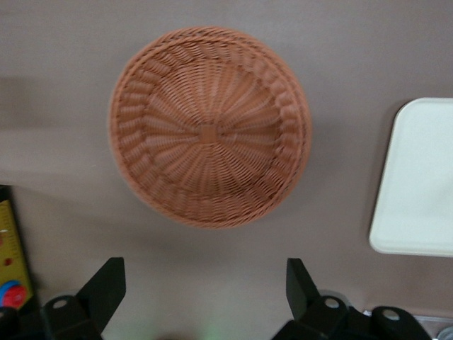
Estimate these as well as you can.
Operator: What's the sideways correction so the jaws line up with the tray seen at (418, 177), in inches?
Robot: right by 12.7
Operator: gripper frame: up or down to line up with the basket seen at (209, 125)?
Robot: up
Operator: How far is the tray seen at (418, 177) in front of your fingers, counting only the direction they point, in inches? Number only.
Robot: 11.1
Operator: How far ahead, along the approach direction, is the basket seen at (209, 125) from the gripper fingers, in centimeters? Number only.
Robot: 28.1
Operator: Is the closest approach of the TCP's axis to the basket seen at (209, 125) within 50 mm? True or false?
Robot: false
